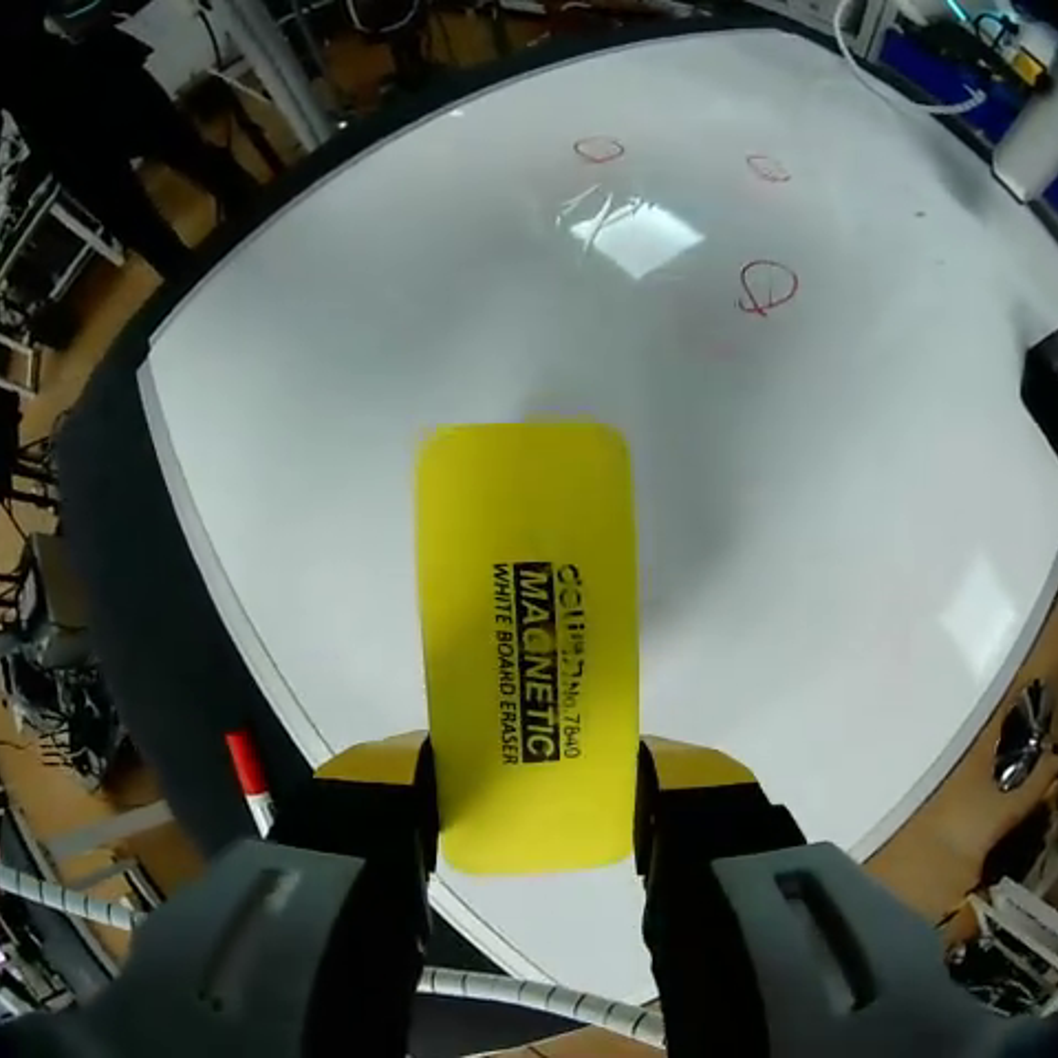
- If the image were rotated by 180 degrees, would the yellow eraser seen at (527, 538) lie to the left or right of the marker seen at (243, 754)?
- Left
- If one person said the yellow eraser seen at (527, 538) is left of the marker seen at (243, 754) and another said the marker seen at (243, 754) is left of the yellow eraser seen at (527, 538), which claim would be right, the first claim or the second claim?
- The second claim
- For an observer way out past the marker seen at (243, 754) and the yellow eraser seen at (527, 538), facing the camera, which would be the foreground object, the marker seen at (243, 754) or the yellow eraser seen at (527, 538)?
- The marker
- Assuming they are the same real size, which would fill less of this camera's frame, the marker seen at (243, 754) or the yellow eraser seen at (527, 538)?
- The marker
